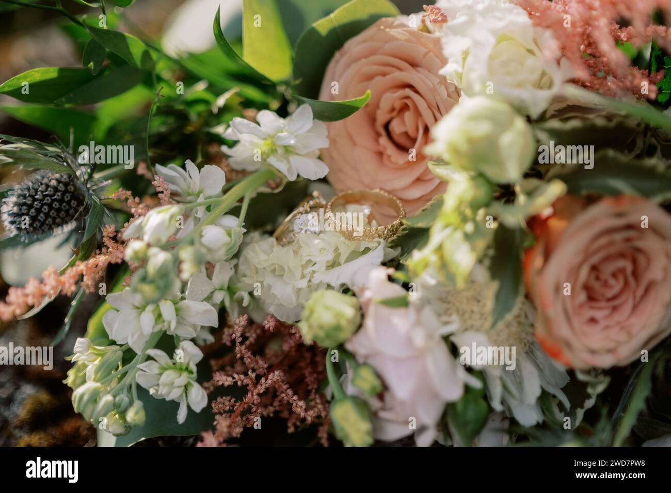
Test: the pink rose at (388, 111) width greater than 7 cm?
No
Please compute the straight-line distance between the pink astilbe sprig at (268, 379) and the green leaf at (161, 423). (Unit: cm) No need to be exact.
3
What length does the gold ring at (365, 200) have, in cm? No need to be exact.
2
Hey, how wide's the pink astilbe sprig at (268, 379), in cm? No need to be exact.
4
